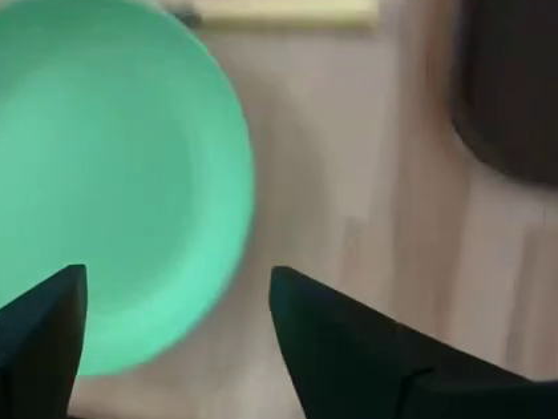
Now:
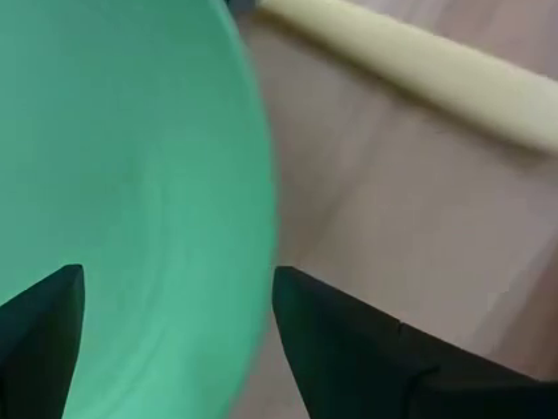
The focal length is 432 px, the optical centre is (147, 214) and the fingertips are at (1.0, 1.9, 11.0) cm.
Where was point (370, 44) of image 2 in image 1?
[254, 13]
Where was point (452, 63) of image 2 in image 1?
[293, 1]
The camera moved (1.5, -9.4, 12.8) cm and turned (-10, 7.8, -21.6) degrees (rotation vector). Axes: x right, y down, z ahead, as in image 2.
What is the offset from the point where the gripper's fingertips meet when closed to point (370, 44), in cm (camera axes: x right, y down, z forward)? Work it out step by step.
In image 1: (254, 13)
Lens distortion: small
With the camera's turn undone = (254, 13) rotated by (10, -7.8, 21.6) degrees = (285, -28)
Parallax in x = 285 - 370 = -85 px
Pixels from centre = 285 - 147 = 138 px
Depth = (focal length * move right - pixels from centre * move ahead) / parallax = (432 * 1.5 - 138 * 12.8) / (-85) = (648 - 1766.4) / (-85) = -1118.4 / (-85) = 13.2 cm
Right of the camera = (x - centre x) * depth / focal length = (370 - 147) * 13.2 / 432 = 6.8 cm
Down from the camera = (y - centre y) * depth / focal length = (44 - 214) * 13.2 / 432 = -5.2 cm
From the fingertips = (right, down, depth) - fingertips = (6.8, -5.2, 13.2) - (1.0, 1.9, 11.0) = (5.8, -7.1, 2.2) cm
If I closed now, would that point be between the fingertips? no
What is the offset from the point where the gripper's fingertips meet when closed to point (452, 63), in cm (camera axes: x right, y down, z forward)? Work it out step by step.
In image 1: (293, 1)
Lens distortion: small
With the camera's turn undone = (293, 1) rotated by (10, -7.8, 21.6) degrees = (326, -23)
Parallax in x = 326 - 452 = -126 px
Pixels from centre = 326 - 147 = 179 px
Depth = (focal length * move right - pixels from centre * move ahead) / parallax = (432 * 1.5 - 179 * 12.8) / (-126) = (648 - 2291.2) / (-126) = -1643.2 / (-126) = 13.0 cm
Right of the camera = (x - centre x) * depth / focal length = (452 - 147) * 13.0 / 432 = 9.2 cm
Down from the camera = (y - centre y) * depth / focal length = (63 - 214) * 13.0 / 432 = -4.5 cm
From the fingertips = (right, down, depth) - fingertips = (9.2, -4.5, 13.0) - (1.0, 1.9, 11.0) = (8.2, -6.4, 2.0) cm
If I closed now, would that point be between the fingertips? no
